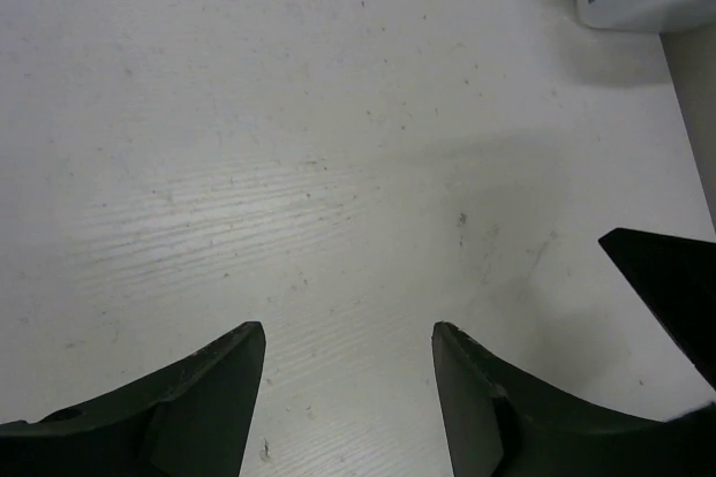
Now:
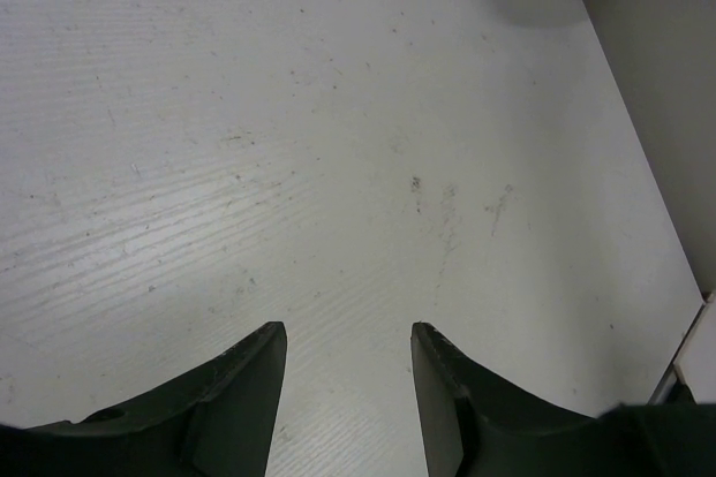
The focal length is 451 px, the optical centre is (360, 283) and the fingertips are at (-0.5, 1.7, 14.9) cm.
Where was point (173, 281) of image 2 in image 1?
[243, 272]
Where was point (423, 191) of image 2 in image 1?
[468, 227]
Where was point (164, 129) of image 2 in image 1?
[257, 150]
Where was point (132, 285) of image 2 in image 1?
[213, 269]
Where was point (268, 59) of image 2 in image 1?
[349, 99]
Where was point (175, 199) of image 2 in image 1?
[256, 207]
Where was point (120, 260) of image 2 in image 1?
[207, 249]
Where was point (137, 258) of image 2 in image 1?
[220, 249]
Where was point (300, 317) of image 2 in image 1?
[338, 319]
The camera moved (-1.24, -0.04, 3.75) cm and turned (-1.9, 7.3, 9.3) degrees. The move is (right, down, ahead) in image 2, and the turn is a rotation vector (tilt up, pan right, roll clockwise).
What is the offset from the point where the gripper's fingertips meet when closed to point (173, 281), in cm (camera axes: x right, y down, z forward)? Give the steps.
Same point in image 1: (243, 272)
Lens distortion: small
Without the rotation = (243, 272) rotated by (1.9, -7.3, -9.3) degrees = (178, 281)
Disparity in x = 178 - 173 = 5 px, too small to triangulate
Estimated depth: about 18.9 cm
Right of the camera = (x - centre x) * depth / focal length = (173 - 360) * 18.9 / 451 = -7.8 cm
Down from the camera = (y - centre y) * depth / focal length = (281 - 283) * 18.9 / 451 = -0.1 cm
Offset = (right, down, depth) - fingertips = (-7.8, -0.1, 18.9) - (-0.5, 1.7, 14.9) = (-7.3, -1.8, 4.0) cm
Between the fingers? no
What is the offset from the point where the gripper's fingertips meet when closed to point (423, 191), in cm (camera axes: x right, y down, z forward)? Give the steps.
Same point in image 1: (468, 227)
Lens distortion: small
Without the rotation = (468, 227) rotated by (1.9, -7.3, -9.3) degrees = (398, 201)
Disparity in x = 398 - 423 = -25 px
Pixels from centre = 398 - 360 = 38 px
Depth = (focal length * move right - pixels from centre * move ahead) / disparity = (451 * (-1.24) - 38 * 3.75) / (-25) = (-559.24 - 142.5) / (-25) = -701.74 / (-25) = 28.1 cm
Right of the camera = (x - centre x) * depth / focal length = (423 - 360) * 28.1 / 451 = 3.9 cm
Down from the camera = (y - centre y) * depth / focal length = (191 - 283) * 28.1 / 451 = -5.7 cm
Offset = (right, down, depth) - fingertips = (3.9, -5.7, 28.1) - (-0.5, 1.7, 14.9) = (4.4, -7.4, 13.2) cm
Between the fingers? no
